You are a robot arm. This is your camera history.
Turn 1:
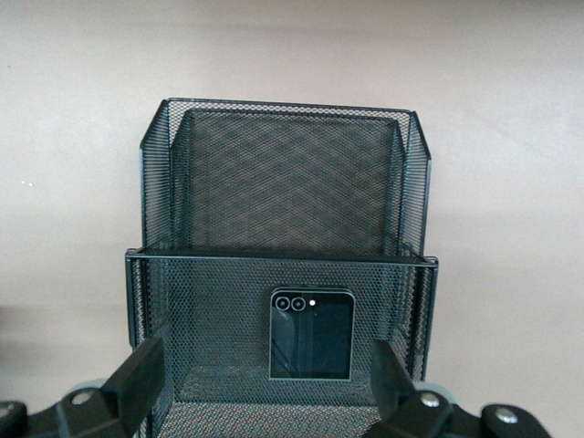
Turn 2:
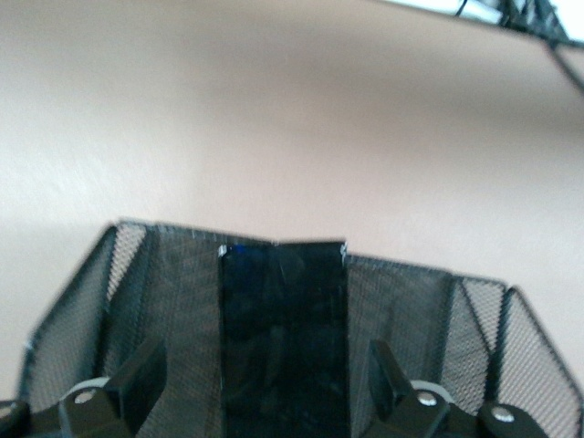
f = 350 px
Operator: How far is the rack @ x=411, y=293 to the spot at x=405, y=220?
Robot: The rack @ x=411, y=293 and the spot at x=405, y=220 sit about 5.9 cm from each other.
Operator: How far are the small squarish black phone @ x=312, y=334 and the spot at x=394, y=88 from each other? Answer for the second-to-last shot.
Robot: The distance of the small squarish black phone @ x=312, y=334 from the spot at x=394, y=88 is about 28.8 cm.
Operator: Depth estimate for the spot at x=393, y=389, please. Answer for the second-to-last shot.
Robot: The spot at x=393, y=389 appears at a camera distance of 11.6 cm.
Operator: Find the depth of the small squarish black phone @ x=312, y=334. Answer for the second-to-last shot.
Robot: Looking through the camera, the small squarish black phone @ x=312, y=334 is about 30.1 cm away.
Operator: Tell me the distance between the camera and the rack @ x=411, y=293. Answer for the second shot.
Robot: The depth of the rack @ x=411, y=293 is 28.2 cm.
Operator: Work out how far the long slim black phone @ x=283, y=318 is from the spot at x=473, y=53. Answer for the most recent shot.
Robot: The direct distance between the long slim black phone @ x=283, y=318 and the spot at x=473, y=53 works out to 27.8 cm.
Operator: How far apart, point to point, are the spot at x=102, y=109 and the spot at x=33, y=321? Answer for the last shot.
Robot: Going straight from the spot at x=102, y=109 to the spot at x=33, y=321 covers 15.8 cm.
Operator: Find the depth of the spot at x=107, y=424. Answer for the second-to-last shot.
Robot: Relative to the camera, the spot at x=107, y=424 sits at a depth of 9.1 cm.
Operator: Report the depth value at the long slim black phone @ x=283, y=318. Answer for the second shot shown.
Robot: Measured from the camera, the long slim black phone @ x=283, y=318 is 18.8 cm away.
